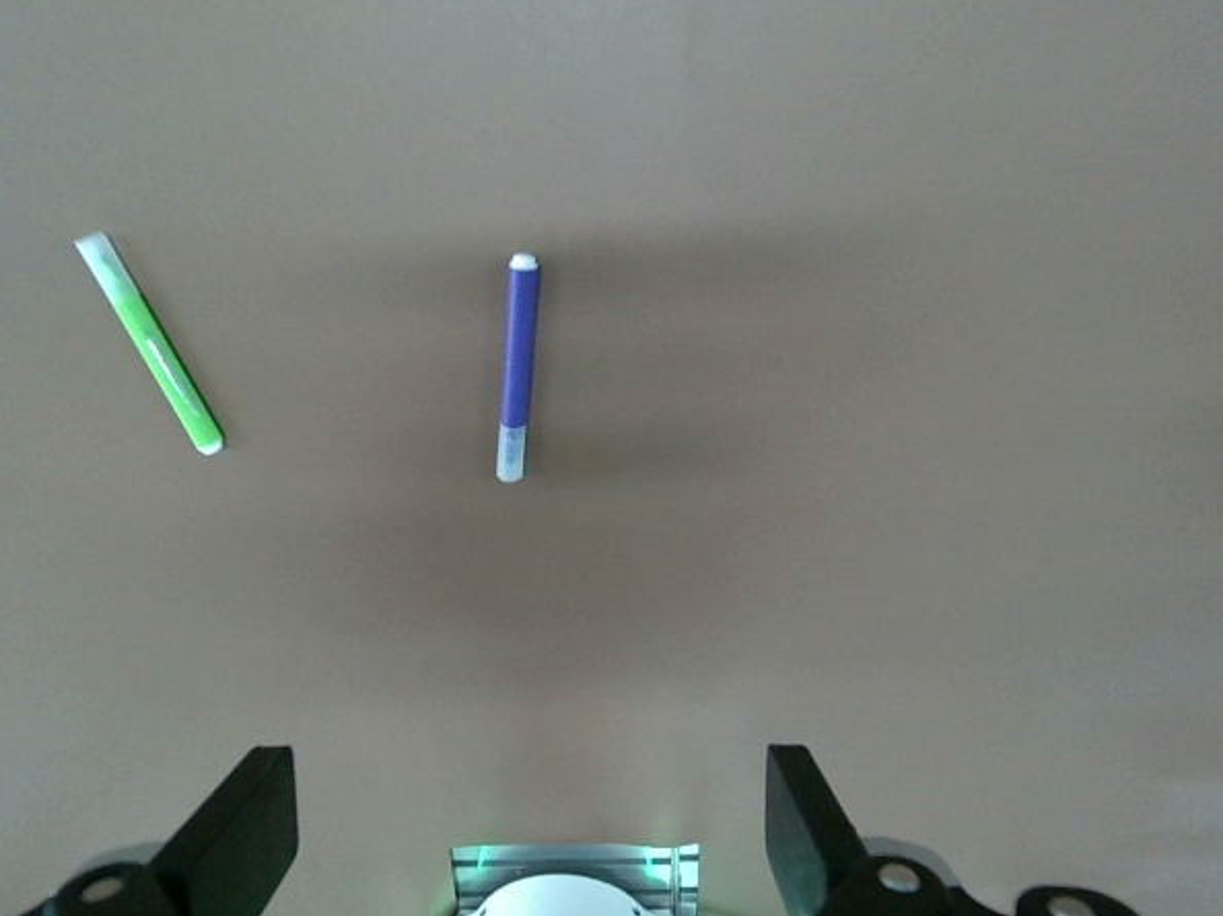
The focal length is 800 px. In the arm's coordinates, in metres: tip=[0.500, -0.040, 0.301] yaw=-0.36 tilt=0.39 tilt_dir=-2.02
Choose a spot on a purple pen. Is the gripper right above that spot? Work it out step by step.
Purple pen: pixel (523, 268)
Spot straight below the gripper: (582, 317)
Gap right in the picture ≈ -0.030 m
Gap up in the picture ≈ 0.029 m
Picture right, in the arm's axes = (cos(yaw), sin(yaw)) = (cos(-0.36), sin(-0.36)) = (0.936, -0.352)
Picture up, in the arm's axes = (-sin(yaw), cos(yaw)) = (0.352, 0.936)
Move = gap right × picture right + gap up × picture up = -0.030 × (0.936, -0.352) + 0.029 × (0.352, 0.936) = (-0.018, 0.038) m
Target = tip + move = (0.500, -0.040) + (-0.018, 0.038) = (0.482, -0.002) m
Distance to move = √((-0.018)² + 0.038²) = 0.042 m
Lined up (within 0.02 m)? 0.042 ≥ 0.02, so no
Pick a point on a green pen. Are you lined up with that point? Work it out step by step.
Green pen: pixel (97, 252)
Spot straight below the gripper: (582, 317)
Gap right in the picture ≈ -0.260 m
Gap up in the picture ≈ 0.042 m
Picture right, in the arm's axes = (cos(yaw), sin(yaw)) = (cos(-0.36), sin(-0.36)) = (0.936, -0.352)
Picture up, in the arm's axes = (-sin(yaw), cos(yaw)) = (0.352, 0.936)
Move = gap right × picture right + gap up × picture up = -0.260 × (0.936, -0.352) + 0.042 × (0.352, 0.936) = (-0.229, 0.131) m
Target = tip + move = (0.500, -0.040) + (-0.229, 0.131) = (0.271, 0.091) m
Distance to move = √((-0.229)² + 0.131²) = 0.264 m
Lined up (within 0.02 m)? 0.264 ≥ 0.02, so no
